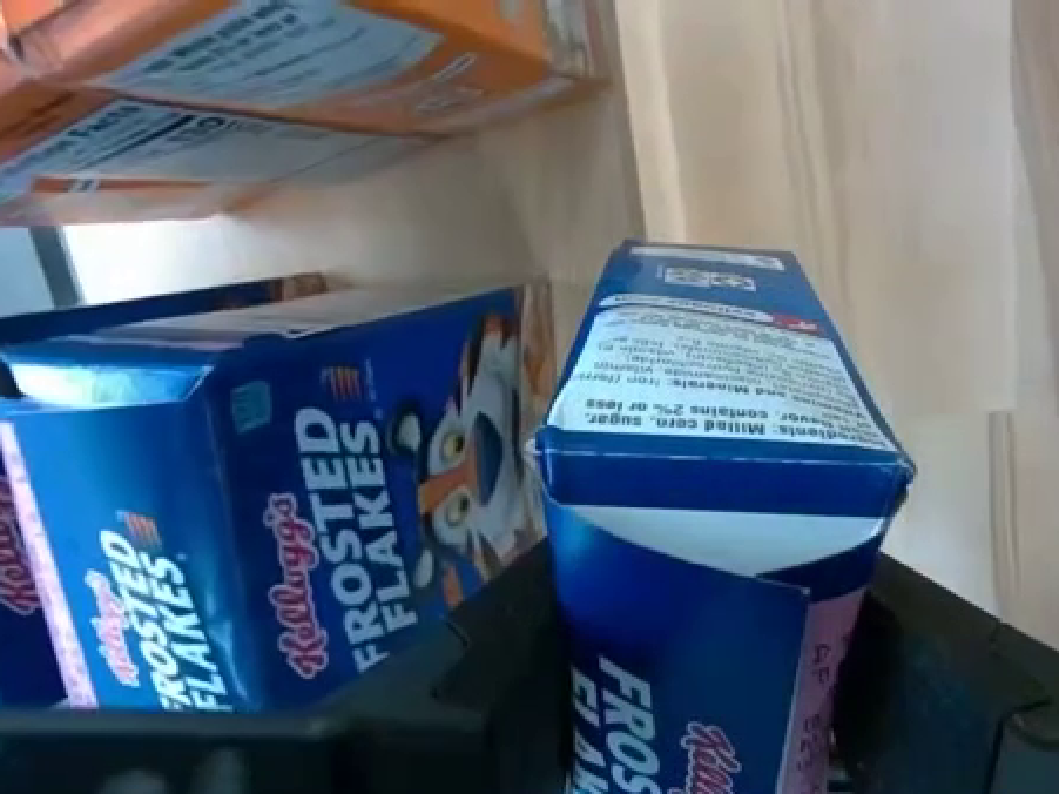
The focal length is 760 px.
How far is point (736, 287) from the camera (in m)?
0.128
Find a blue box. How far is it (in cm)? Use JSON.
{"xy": [268, 473], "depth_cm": 11.8}
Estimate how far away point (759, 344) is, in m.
0.100
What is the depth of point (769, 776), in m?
0.082
